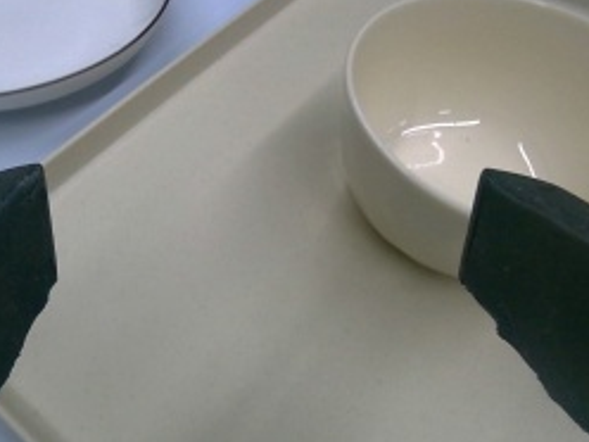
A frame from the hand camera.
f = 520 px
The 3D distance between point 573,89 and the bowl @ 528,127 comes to 0.023 m.
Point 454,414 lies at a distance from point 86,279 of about 0.145 m.
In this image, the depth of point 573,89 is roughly 0.230 m.
